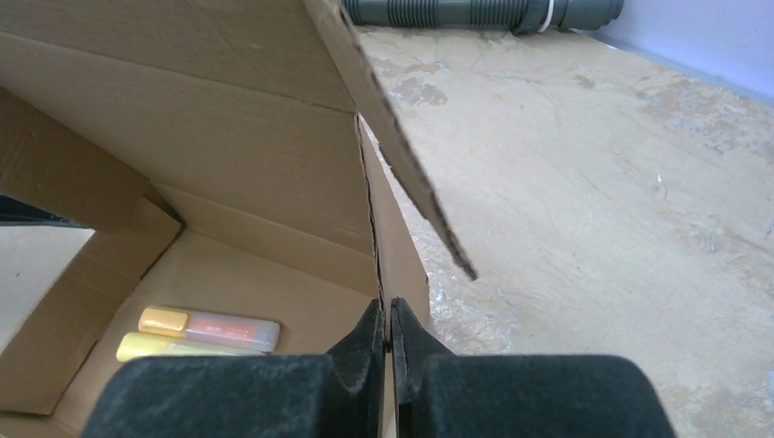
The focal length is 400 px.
Operator: To be centred horizontally in the shot, must the yellow highlighter at (x=141, y=344) move to the right or to the left? Answer in JSON.
Robot: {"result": "right"}
Operator: Seen from the camera, does the cardboard at (x=194, y=96) have to move closer or farther to get over to the yellow highlighter at (x=141, y=344)? Answer in JSON.
Robot: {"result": "farther"}
Operator: When the orange highlighter at (x=237, y=332) is moved over to the cardboard at (x=194, y=96), does it end up farther from the camera or closer to it? Answer in JSON.
Robot: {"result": "closer"}
Operator: Is the gripper opening of 5 centimetres wide enough to fit around the orange highlighter at (x=237, y=332)? Answer in JSON.
Robot: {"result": true}
Operator: To head to the cardboard at (x=194, y=96), should the yellow highlighter at (x=141, y=344) move down or up in the image? Answer in JSON.
Robot: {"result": "up"}
Operator: Give the horizontal direction the orange highlighter at (x=237, y=332) has to move in to be centred in the image. Answer in JSON.
Robot: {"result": "right"}
Operator: Picture-wise, is the orange highlighter at (x=237, y=332) up or down from the cardboard at (x=194, y=96)? Answer in JSON.
Robot: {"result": "down"}
Operator: In which direction, left or right, would the cardboard at (x=194, y=96) need to slide to be horizontally centred in this wrist-camera image? Answer in JSON.
Robot: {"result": "right"}
